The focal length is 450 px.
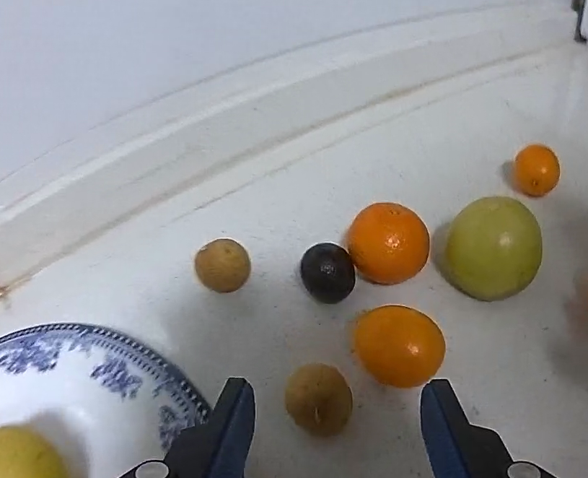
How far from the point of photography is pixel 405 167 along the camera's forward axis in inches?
11.35

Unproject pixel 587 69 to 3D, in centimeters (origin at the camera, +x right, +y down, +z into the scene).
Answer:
(34.1, -21.2, 41.6)

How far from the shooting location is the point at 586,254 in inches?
8.41

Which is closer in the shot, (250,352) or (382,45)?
(250,352)

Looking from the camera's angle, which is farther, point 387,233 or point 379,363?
point 387,233

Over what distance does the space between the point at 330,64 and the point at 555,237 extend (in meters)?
0.204

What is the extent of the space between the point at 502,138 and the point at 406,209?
0.520 feet

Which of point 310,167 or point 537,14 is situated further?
point 537,14

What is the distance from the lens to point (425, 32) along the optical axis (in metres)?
0.357

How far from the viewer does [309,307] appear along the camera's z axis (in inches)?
8.33

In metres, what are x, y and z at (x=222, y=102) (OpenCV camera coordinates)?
(-0.050, -0.093, 0.291)

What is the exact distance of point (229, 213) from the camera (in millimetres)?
273

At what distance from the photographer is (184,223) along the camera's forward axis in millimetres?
271

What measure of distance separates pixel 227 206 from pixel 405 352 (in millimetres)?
158

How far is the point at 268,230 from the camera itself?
0.256 meters

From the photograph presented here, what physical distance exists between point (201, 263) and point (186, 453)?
13.9 cm

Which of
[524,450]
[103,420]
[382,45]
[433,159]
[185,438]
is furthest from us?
[382,45]

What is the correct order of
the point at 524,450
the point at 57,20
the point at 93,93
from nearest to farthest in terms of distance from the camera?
the point at 524,450, the point at 57,20, the point at 93,93

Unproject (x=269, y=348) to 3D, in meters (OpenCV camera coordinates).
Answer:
(-0.012, 0.049, 0.197)

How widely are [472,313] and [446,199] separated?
87 mm

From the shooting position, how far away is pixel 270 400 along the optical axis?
0.177 meters

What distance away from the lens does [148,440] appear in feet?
0.527
